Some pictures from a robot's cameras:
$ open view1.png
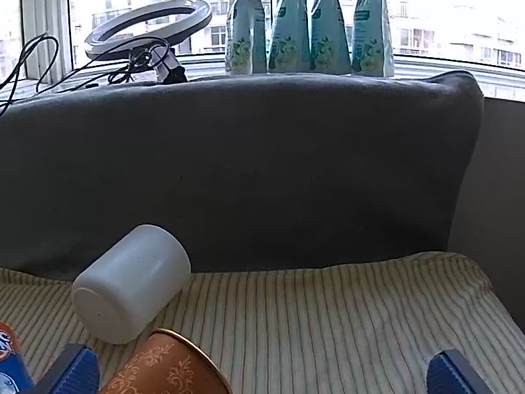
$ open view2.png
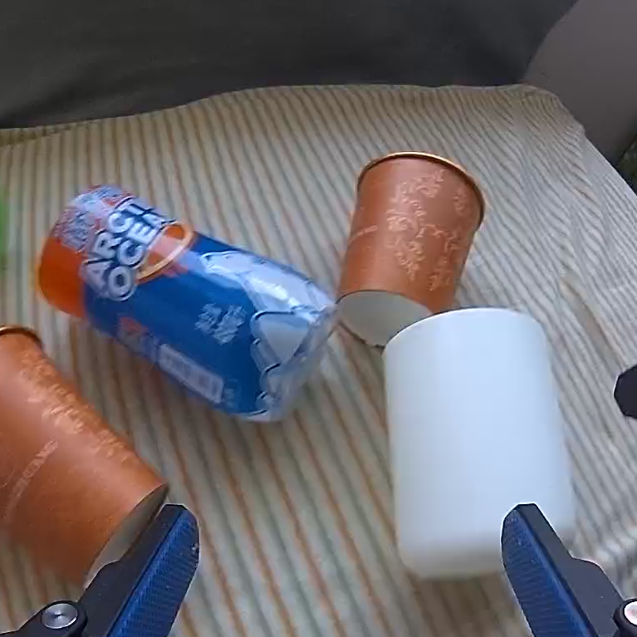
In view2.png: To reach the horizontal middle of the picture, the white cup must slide left.
